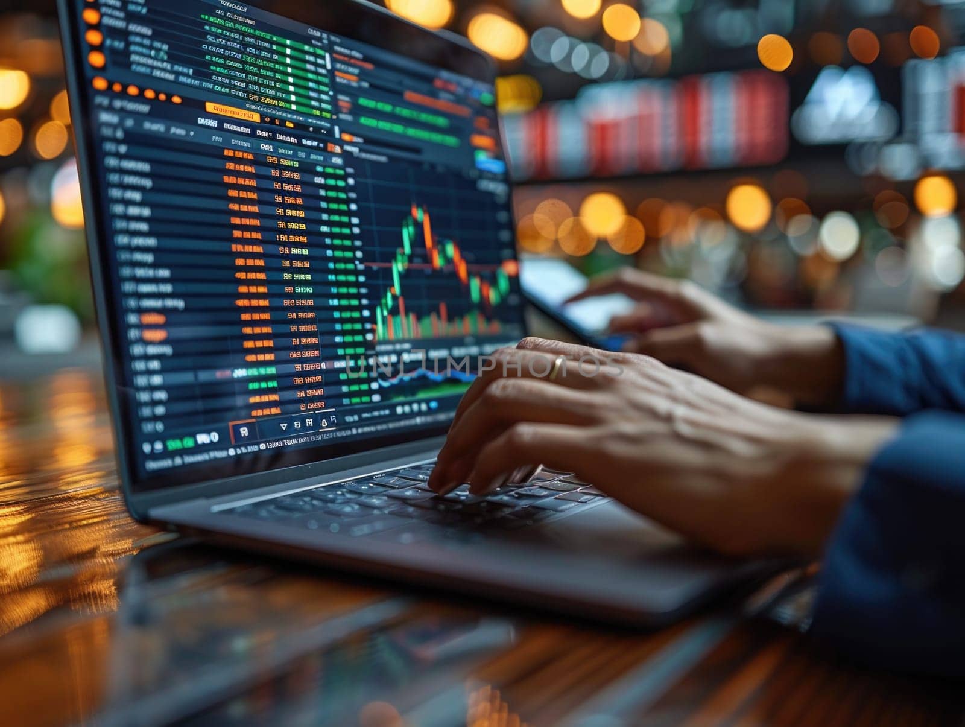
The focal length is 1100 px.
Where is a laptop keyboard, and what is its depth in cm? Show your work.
Location: (424, 504)
Opposite edges: (224, 510), (603, 498)
Size in pixels = √((603 − 224)² + (510 − 498)²) = 379 px
Real size ≈ 19.0 cm
Depth = focal length × real size ÷ size in pixels = 1100 × 19.0 ÷ 379 = 55.1 cm
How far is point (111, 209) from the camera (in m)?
0.541
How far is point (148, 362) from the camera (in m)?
0.548
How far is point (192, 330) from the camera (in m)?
0.567
